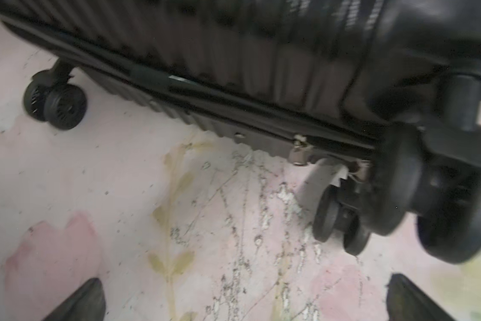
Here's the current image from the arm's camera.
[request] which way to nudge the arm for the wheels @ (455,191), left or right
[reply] right
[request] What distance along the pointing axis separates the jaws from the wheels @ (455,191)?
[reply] 2.7 centimeters
